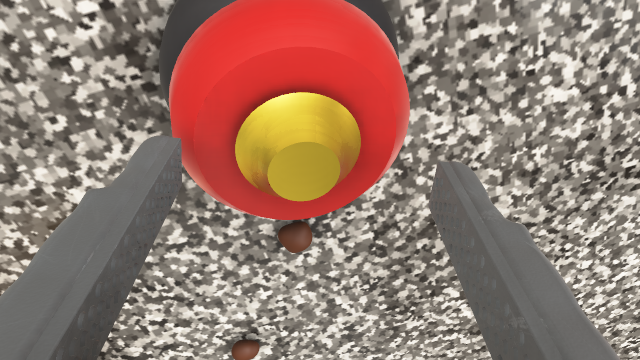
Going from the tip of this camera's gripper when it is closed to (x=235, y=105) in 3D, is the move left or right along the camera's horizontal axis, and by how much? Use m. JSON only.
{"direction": "left", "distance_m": 0.024}

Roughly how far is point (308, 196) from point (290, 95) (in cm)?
3.5

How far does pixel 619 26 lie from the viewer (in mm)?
248

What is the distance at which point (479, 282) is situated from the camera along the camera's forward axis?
0.405 ft

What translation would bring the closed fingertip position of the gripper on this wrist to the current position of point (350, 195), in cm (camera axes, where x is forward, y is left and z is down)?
(3.5, -1.5, 0.8)

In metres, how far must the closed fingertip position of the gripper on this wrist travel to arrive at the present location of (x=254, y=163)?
0.02

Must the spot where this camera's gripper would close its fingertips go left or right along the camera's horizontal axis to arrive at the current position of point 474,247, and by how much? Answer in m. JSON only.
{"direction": "right", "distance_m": 0.042}

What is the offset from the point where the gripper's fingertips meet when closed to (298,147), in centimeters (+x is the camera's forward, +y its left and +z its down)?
(-0.3, 0.3, -0.8)

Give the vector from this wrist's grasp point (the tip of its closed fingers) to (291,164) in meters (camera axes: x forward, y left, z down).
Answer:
(0.000, 0.006, -0.003)

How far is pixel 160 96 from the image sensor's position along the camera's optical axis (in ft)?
0.77

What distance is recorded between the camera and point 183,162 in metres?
0.19

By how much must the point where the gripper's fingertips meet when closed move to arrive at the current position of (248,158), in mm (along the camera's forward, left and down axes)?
(9, 21, -5)

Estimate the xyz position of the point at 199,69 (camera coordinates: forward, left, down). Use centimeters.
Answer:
(17.0, 3.9, -3.6)

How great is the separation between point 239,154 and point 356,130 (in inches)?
1.62

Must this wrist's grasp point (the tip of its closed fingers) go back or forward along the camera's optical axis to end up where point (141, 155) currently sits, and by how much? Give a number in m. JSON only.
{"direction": "back", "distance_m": 0.022}

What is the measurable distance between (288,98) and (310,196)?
0.111 ft

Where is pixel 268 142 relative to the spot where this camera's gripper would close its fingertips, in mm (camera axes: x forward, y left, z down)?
(1, 13, -10)

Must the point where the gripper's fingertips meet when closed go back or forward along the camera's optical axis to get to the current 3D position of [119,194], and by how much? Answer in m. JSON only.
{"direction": "back", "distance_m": 0.044}

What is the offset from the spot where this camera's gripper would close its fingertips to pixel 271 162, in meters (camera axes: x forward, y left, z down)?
(-0.001, 0.012, -0.003)

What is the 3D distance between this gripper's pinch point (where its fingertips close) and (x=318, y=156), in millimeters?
6
